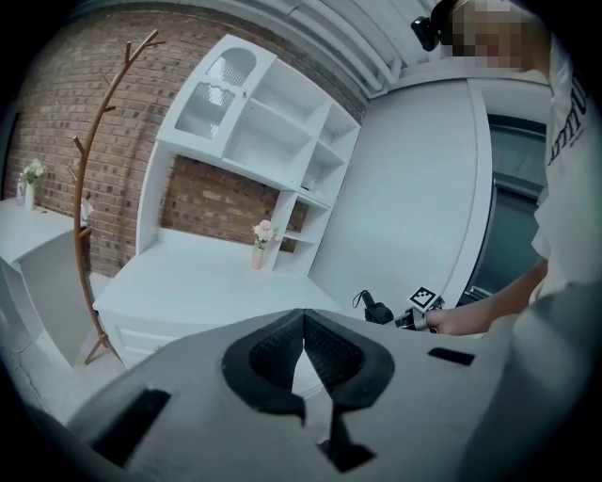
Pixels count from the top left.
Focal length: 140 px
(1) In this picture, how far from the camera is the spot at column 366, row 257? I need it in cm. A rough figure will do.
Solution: 98 centimeters.
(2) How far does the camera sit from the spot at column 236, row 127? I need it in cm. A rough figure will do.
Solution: 61 centimeters.
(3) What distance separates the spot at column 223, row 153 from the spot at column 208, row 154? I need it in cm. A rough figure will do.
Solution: 6 centimeters.
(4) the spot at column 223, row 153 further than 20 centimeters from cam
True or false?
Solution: True.
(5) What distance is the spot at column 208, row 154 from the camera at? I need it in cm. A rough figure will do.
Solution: 47 centimeters.
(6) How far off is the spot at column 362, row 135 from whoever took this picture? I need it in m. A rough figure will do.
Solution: 1.16 meters.
